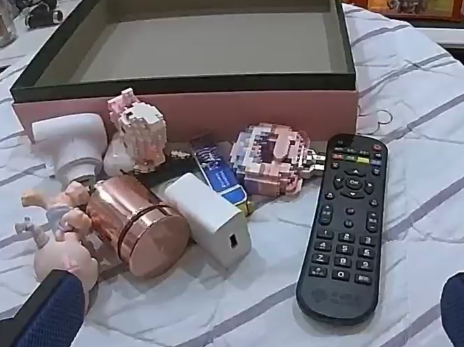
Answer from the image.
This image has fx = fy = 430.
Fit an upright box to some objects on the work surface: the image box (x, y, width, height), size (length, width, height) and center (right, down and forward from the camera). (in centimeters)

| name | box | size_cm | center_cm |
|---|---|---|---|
| rose gold metal jar | [86, 176, 104, 103] | [5.8, 4.0, 3.6] | [-5.9, 3.4, 25.7] |
| white power adapter | [155, 174, 96, 94] | [8.7, 2.5, 3.3] | [-2.8, 2.2, 26.6] |
| pink figurine | [230, 123, 94, 74] | [5.4, 5.3, 2.3] | [2.8, -0.9, 29.3] |

